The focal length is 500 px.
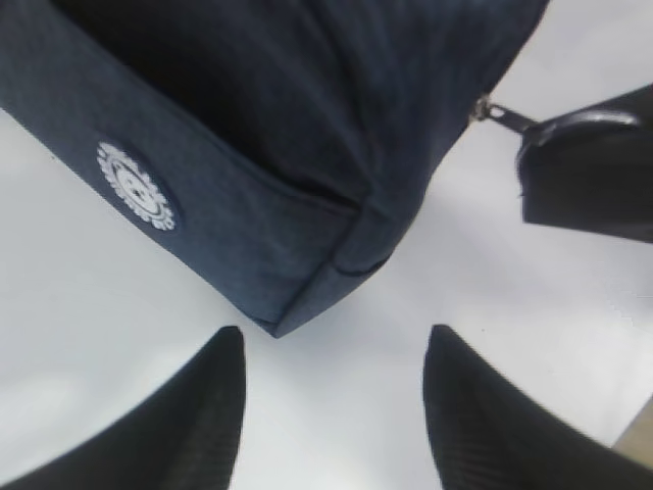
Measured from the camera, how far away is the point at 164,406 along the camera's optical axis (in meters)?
0.082

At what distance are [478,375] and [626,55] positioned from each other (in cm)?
26.5

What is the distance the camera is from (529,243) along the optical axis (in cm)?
23.9

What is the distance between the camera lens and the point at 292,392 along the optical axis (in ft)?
0.666

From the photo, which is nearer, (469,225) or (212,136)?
(212,136)

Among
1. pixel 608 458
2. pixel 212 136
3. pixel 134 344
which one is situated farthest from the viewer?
pixel 134 344

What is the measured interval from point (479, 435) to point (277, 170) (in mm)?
69

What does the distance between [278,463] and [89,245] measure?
0.117m

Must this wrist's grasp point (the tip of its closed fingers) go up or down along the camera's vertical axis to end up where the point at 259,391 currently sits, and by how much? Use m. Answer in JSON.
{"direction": "down", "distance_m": 0.033}

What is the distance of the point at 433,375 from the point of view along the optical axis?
10.9 cm

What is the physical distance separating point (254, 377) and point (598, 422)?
0.149 meters

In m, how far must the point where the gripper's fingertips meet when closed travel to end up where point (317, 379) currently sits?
0.091

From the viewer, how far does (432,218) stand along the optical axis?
0.770 feet

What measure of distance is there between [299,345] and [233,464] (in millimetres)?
103

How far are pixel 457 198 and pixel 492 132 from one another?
4.2 centimetres

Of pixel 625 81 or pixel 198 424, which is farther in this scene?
pixel 625 81

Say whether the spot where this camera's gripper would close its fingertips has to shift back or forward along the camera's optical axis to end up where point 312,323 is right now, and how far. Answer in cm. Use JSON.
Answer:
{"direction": "forward", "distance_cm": 9.2}

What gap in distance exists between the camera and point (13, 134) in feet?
0.720

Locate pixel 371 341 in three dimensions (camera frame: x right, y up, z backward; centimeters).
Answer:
(1.9, -4.8, -21.4)

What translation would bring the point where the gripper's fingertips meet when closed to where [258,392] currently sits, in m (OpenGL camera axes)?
(-0.029, -0.034, -0.081)

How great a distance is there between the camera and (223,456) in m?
0.098

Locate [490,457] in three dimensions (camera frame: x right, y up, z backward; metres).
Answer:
(0.025, -0.035, -0.077)

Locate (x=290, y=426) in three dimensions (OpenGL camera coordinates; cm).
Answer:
(-1.4, -7.8, -19.9)

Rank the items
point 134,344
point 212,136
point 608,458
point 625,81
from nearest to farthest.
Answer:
1. point 608,458
2. point 212,136
3. point 134,344
4. point 625,81

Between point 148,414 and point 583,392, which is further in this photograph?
point 583,392

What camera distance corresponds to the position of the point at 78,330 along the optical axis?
0.199 meters

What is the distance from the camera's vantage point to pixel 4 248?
205mm
